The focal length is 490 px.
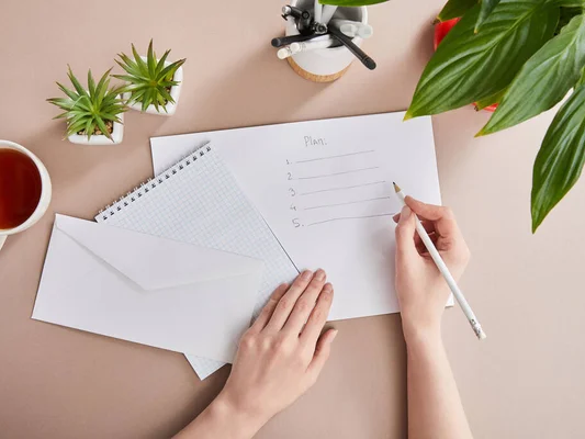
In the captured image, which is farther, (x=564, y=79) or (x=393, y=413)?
(x=393, y=413)

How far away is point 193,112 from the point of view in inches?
29.4

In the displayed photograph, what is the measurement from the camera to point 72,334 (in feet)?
2.43

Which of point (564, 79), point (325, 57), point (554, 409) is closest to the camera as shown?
point (564, 79)

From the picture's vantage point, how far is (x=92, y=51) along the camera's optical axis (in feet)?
2.42

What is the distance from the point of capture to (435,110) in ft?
1.63

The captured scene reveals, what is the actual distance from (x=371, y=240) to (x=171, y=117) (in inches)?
14.2

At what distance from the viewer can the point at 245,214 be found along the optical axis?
76cm

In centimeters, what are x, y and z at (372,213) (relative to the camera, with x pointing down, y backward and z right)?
(-1, -76, 13)

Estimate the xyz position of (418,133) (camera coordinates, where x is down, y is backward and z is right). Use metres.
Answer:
(-0.14, -0.76, 0.20)

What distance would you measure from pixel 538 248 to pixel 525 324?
0.41ft

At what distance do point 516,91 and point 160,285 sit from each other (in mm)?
544

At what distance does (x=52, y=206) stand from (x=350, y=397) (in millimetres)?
541

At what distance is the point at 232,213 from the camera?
0.76 m

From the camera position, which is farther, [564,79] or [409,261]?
[409,261]

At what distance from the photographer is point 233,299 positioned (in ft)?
2.47

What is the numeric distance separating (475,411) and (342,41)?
60 cm

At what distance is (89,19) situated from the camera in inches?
28.9

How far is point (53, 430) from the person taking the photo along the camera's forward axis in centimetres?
74

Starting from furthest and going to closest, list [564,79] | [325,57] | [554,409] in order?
[554,409] > [325,57] > [564,79]

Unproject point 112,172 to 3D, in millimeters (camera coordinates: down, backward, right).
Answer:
(-71, -744, -272)

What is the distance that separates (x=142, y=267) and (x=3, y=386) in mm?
270

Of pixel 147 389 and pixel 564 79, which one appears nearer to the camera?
pixel 564 79
